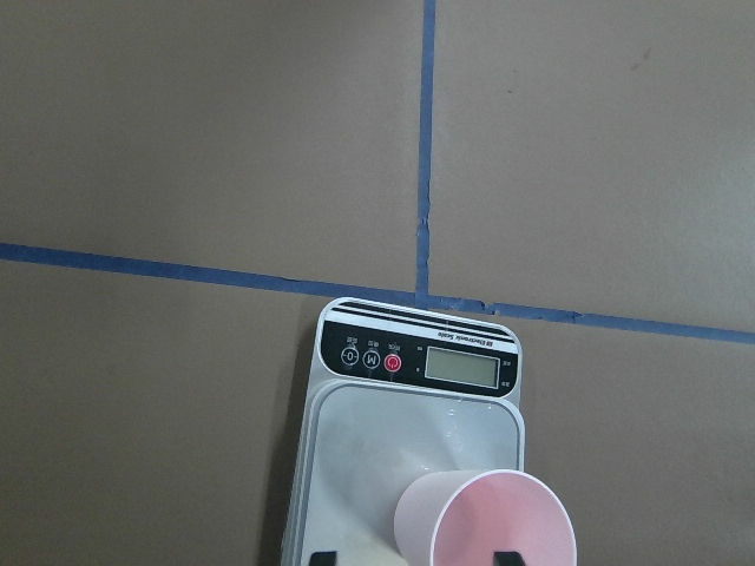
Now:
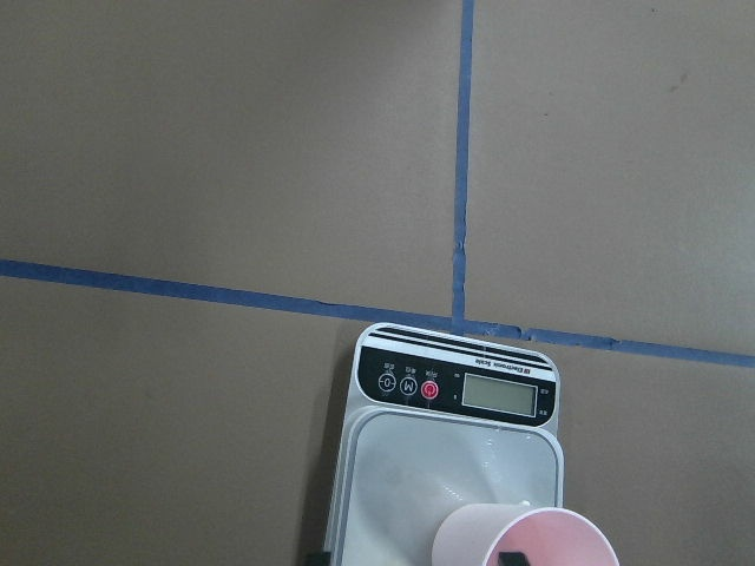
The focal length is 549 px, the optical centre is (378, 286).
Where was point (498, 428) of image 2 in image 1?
[459, 399]
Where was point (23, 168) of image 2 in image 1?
out of view
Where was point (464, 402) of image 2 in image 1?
[426, 375]
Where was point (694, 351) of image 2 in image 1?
[655, 324]
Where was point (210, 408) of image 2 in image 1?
[173, 384]
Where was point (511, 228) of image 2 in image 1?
[474, 204]
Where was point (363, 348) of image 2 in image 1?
[326, 322]
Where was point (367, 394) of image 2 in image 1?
[330, 367]
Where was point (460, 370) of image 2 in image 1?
[423, 343]
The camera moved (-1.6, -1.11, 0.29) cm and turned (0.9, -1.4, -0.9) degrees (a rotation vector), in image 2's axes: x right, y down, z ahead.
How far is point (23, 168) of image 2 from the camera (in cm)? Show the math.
Match in image 1: out of view, so can't triangulate
Depth by eye ≈ 34.0 cm
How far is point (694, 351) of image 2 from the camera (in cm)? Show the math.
Match in image 1: (655, 324)
Lens distortion: small
Corrected for the turn = (655, 324) rotated by (-0.9, 1.4, 0.9) degrees = (672, 338)
Disparity in x = 672 − 694 = -22 px
Pixels from centre = 672 − 378 = 294 px
Depth = (focal length × move right − pixels from centre × move ahead) ÷ disparity = (549 × (-1.6) − 294 × 0.29) ÷ (-22) = (-878.4 − 85.26) ÷ (-22) = -963.66 ÷ (-22) = 43.8 cm
